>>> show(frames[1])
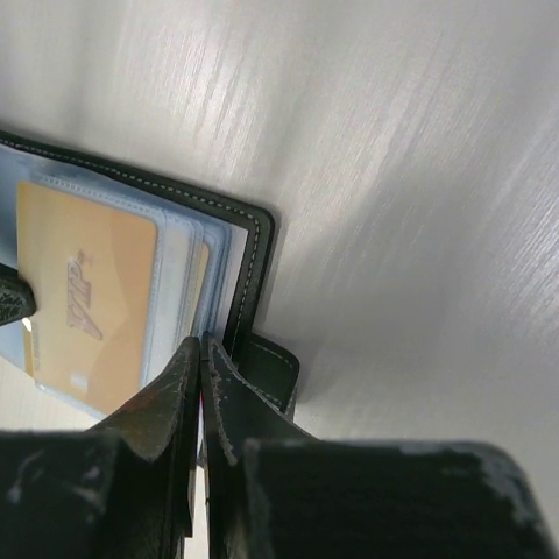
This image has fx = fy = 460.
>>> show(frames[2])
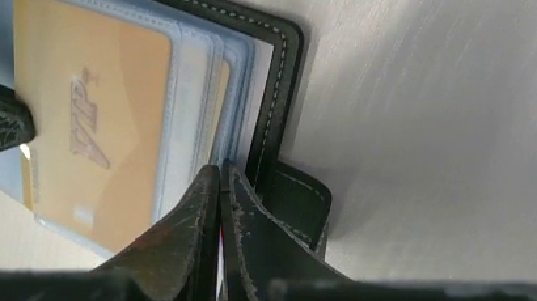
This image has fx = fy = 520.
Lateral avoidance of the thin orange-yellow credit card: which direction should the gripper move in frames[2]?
Right

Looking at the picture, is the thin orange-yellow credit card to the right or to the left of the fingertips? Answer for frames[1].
Left

